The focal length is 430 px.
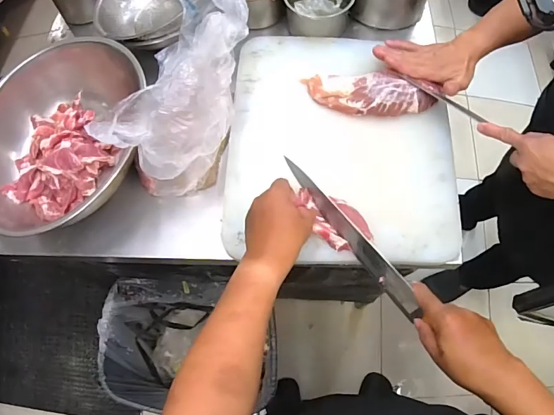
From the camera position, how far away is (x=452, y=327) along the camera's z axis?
0.43 meters

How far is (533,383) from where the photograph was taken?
1.155ft

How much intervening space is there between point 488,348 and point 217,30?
1.705 feet

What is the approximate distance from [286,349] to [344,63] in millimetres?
994

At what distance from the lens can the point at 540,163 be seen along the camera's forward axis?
0.50 metres

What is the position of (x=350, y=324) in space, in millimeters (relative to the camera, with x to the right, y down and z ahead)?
(239, 385, 1375)

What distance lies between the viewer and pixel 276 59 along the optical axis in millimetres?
712

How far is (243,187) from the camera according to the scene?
0.63 meters

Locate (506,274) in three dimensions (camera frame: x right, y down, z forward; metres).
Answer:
(0.652, 0.183, 1.100)

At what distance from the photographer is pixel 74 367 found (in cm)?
129.9

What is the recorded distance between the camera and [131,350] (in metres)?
0.96

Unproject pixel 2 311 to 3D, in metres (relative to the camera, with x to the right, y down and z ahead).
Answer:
(-1.067, 0.355, 1.376)

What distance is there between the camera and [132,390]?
35.89 inches

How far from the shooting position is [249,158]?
0.65 metres

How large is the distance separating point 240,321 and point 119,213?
0.33m
